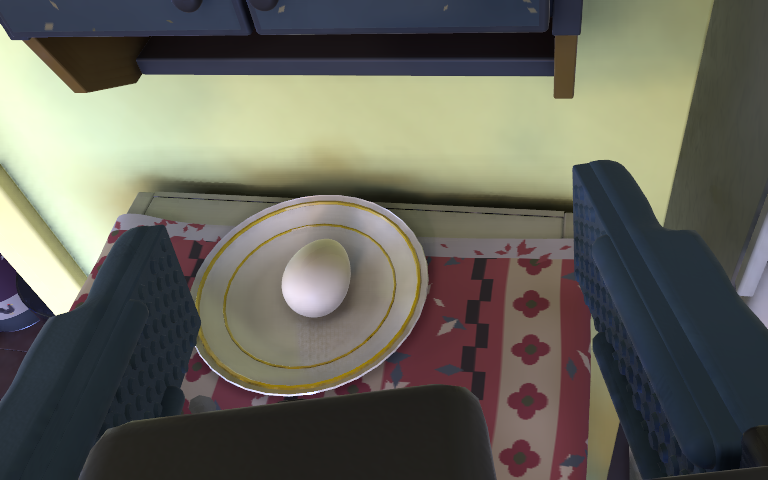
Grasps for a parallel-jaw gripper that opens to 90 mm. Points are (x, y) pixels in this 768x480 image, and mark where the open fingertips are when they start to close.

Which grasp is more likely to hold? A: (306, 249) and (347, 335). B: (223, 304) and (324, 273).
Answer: A

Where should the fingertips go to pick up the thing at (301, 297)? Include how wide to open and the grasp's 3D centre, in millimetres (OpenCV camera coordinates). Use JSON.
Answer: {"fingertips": [[270, 307], [370, 271]], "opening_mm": 69, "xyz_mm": [-41, 32, 466]}

